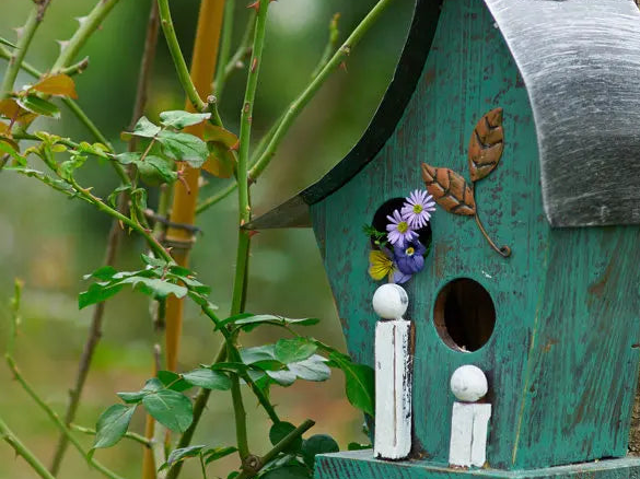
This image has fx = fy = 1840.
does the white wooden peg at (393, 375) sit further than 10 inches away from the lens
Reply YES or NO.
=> YES.
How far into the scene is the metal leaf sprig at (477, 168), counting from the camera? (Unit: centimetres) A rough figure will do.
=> 82 centimetres.
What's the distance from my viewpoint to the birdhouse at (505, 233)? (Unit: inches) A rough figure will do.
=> 32 inches.
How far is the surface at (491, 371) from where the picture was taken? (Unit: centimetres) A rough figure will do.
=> 81 centimetres.
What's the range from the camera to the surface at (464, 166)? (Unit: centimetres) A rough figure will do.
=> 83 centimetres.
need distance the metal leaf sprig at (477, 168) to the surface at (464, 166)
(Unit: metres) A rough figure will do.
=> 0.01 metres.
